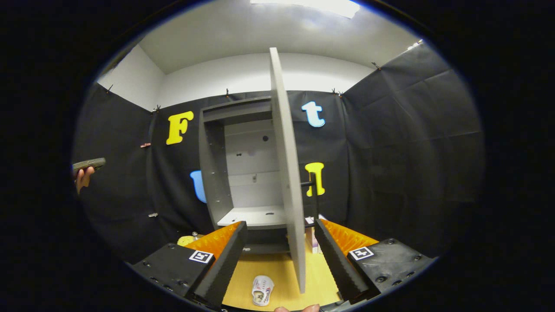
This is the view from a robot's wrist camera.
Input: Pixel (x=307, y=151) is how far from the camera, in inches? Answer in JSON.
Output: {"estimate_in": 40.4}
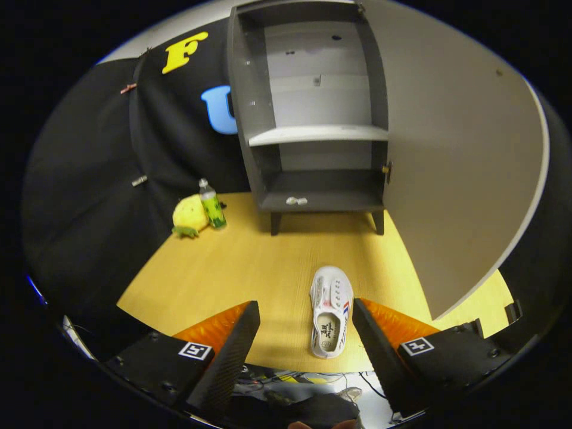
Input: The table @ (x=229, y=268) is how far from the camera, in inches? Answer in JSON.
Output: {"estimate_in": 20.0}
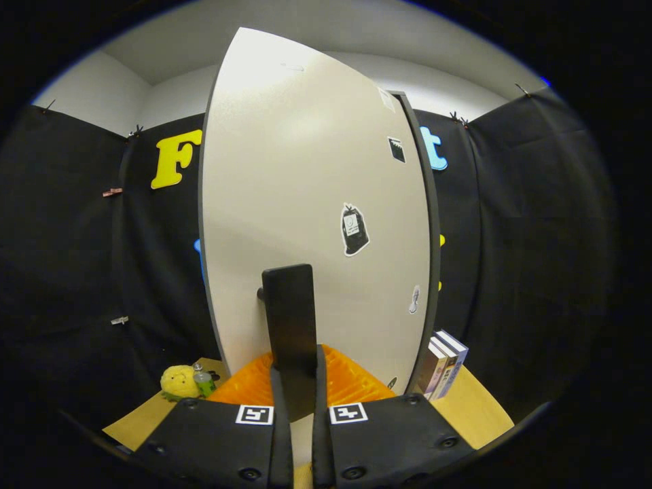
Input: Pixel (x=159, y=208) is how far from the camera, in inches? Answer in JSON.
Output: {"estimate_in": 28.3}
